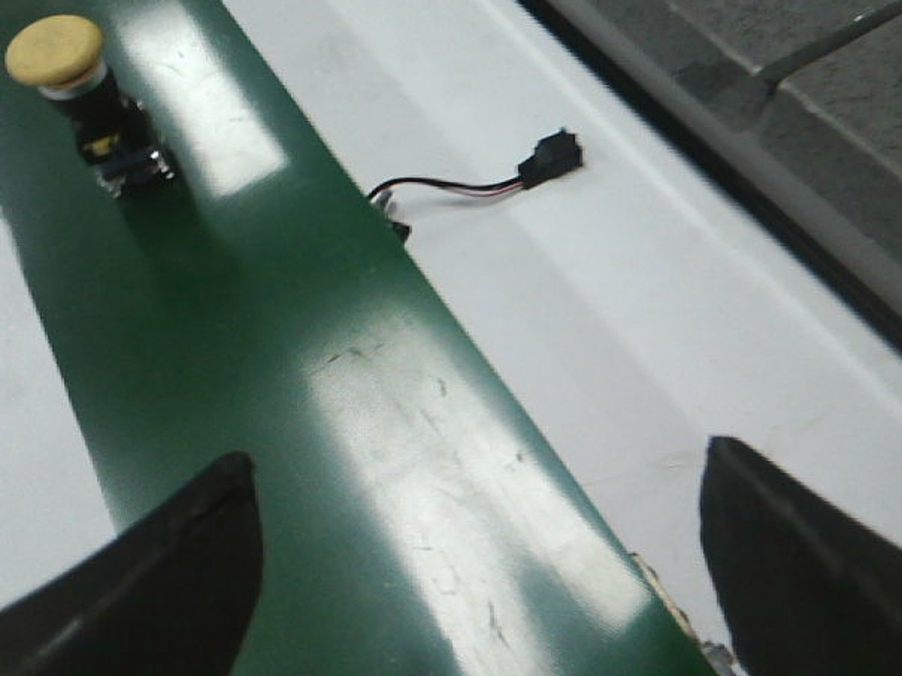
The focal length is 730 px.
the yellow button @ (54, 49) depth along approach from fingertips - 19 centimeters
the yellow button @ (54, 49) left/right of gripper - left
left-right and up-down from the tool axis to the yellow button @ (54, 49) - left 16 centimeters, up 6 centimeters
